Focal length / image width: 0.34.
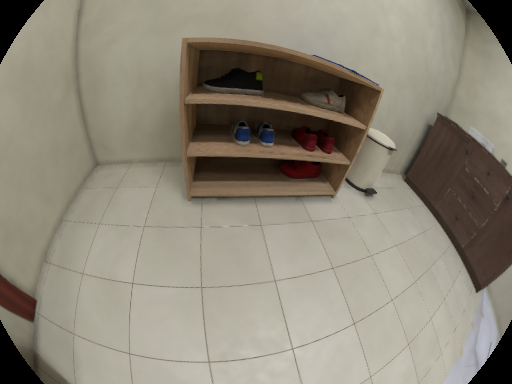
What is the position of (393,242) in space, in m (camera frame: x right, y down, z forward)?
(0.739, 0.272, 0.692)

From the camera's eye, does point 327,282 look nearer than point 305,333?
No

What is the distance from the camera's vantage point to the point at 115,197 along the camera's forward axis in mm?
635

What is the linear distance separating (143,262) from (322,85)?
110.8 cm

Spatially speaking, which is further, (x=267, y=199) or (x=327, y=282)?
(x=267, y=199)

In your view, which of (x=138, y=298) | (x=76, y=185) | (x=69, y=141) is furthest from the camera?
(x=76, y=185)

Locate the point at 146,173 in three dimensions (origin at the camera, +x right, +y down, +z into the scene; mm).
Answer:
(-591, -100, 797)

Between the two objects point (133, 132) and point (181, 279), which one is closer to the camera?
point (181, 279)

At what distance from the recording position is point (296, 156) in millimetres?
660

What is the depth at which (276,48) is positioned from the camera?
0.372m

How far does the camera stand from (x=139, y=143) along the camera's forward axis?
77.9 cm

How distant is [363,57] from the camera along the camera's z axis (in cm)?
62.9

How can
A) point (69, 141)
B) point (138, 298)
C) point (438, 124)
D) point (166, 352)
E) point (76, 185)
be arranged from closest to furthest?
point (166, 352) → point (138, 298) → point (69, 141) → point (76, 185) → point (438, 124)

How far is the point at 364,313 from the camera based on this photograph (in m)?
0.422

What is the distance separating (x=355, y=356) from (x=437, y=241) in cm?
112.6

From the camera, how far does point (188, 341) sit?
319 mm

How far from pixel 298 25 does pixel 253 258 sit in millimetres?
1025

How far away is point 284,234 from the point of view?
661 mm

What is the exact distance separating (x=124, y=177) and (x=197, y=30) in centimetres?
81.5

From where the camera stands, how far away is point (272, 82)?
699 millimetres

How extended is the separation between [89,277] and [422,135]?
251.7cm

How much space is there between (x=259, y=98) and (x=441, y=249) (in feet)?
5.033

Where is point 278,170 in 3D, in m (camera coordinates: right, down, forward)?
(0.121, -0.115, 0.914)
